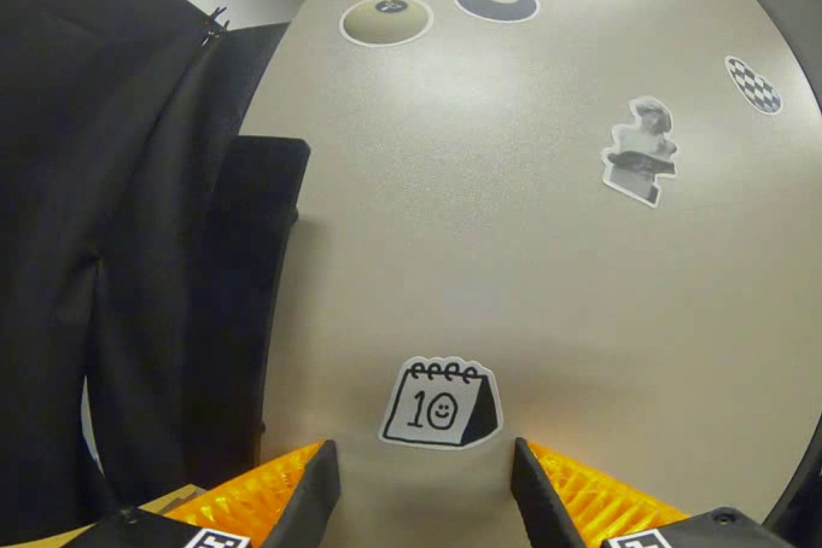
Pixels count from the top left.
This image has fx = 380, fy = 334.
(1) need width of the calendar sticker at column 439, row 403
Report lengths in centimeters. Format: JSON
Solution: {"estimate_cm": 4.4}
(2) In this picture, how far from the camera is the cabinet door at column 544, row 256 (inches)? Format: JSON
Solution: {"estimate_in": 5.9}
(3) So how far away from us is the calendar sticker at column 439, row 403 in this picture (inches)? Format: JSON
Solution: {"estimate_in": 5.7}
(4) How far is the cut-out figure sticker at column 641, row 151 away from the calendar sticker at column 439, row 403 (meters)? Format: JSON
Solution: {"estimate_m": 0.159}
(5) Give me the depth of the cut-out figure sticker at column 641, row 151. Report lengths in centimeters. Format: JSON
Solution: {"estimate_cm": 15.2}
